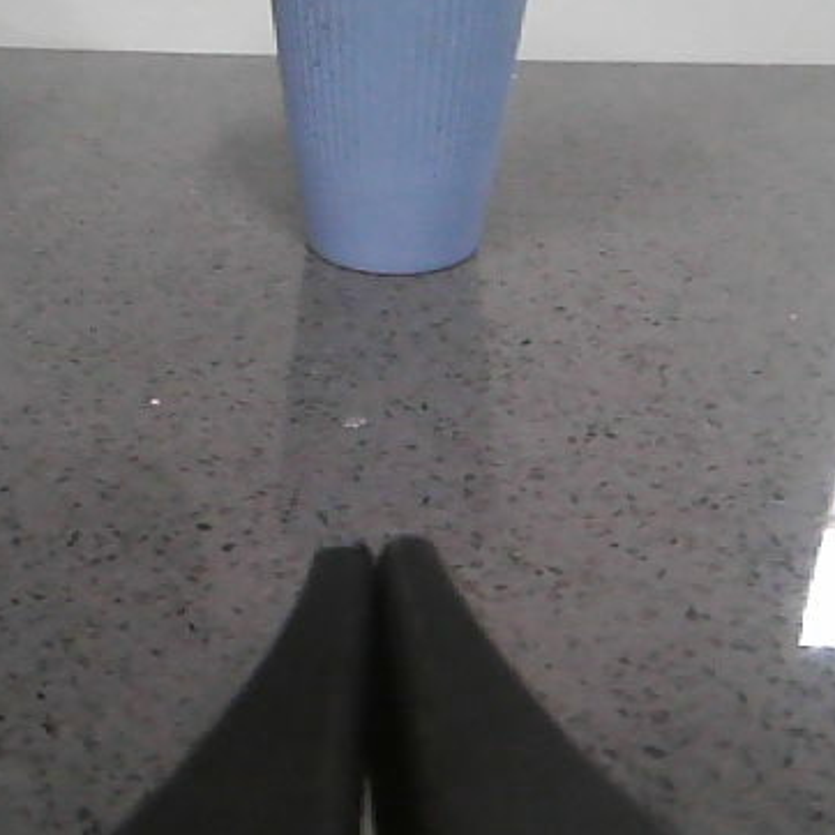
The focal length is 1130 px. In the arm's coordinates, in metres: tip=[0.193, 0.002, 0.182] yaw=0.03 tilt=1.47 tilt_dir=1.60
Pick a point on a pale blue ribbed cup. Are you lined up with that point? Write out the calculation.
Pale blue ribbed cup: at (397, 68)
Where the gripper would land, going straight down: below the image
Error right in the image ~ 0.007 m
Error up in the image ~ 0.206 m
Image right, in the arm's axes = (cos(yaw), sin(yaw)) = (cos(0.03), sin(0.03)) = (1.000, 0.030)
Image up, in the arm's axes = (-sin(yaw), cos(yaw)) = (-0.030, 1.000)
Move = error right * image right + error up * image up = 0.007 * (1.000, 0.030) + 0.206 * (-0.030, 1.000) = (0.001, 0.206) m
Goal = tip + move = (0.193, 0.002) + (0.001, 0.206) = (0.194, 0.208) m
Distance to move = sqrt(0.001**2 + 0.206**2) = 0.206 m
Lined up (within 0.02 m)? 0.206 >= 0.02, so no
